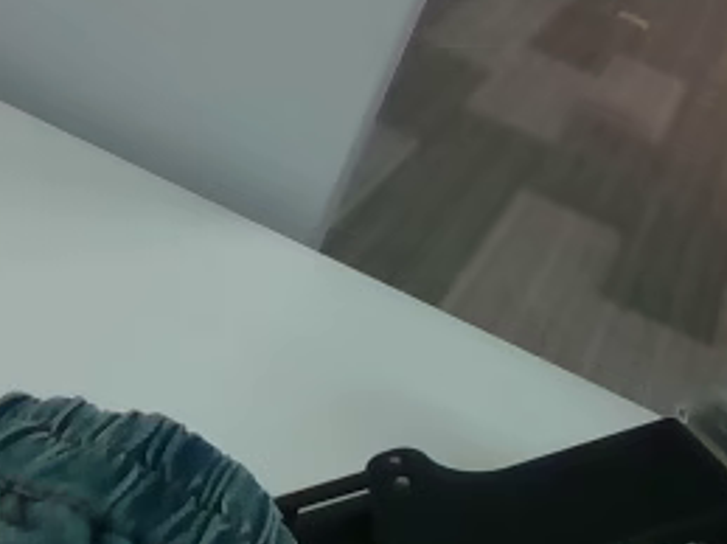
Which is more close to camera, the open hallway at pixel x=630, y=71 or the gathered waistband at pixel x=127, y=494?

gathered waistband

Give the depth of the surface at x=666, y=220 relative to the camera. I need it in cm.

284.2

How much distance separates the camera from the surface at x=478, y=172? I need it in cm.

270.4

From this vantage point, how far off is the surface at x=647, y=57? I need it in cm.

379.9

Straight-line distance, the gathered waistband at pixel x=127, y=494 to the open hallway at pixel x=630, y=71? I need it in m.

3.265

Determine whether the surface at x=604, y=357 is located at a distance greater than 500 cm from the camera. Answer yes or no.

no

